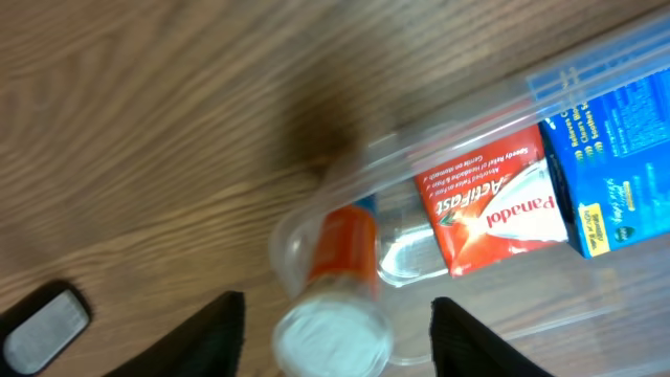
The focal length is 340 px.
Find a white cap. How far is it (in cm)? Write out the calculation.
Location: (333, 334)
Opposite edges: (274, 334), (392, 334)
Size in the image = 392 − 274 = 118 px
Physical size ≈ 3.5 cm
Distance = focal length × physical size / size in the image = 340 × 3.5 / 118 = 10.1 cm
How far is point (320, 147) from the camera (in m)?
0.228
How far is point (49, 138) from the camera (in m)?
0.242
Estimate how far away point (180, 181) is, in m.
0.246
